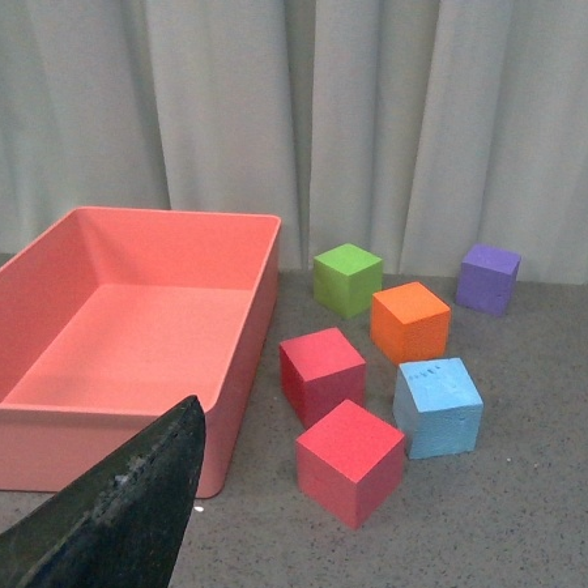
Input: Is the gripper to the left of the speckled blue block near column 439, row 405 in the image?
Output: Yep.
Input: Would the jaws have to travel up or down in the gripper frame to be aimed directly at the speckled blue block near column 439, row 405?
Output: Down.
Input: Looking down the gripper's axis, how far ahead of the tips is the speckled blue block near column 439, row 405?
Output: 10.0 inches.
